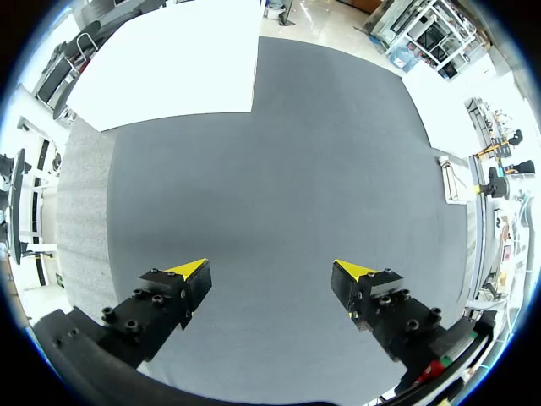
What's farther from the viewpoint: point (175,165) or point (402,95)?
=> point (402,95)
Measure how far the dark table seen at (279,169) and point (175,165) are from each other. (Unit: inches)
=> 7.3
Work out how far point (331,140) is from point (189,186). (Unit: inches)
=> 11.2
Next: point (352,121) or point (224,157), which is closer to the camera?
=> point (224,157)
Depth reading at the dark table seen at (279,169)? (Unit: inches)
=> 12.1
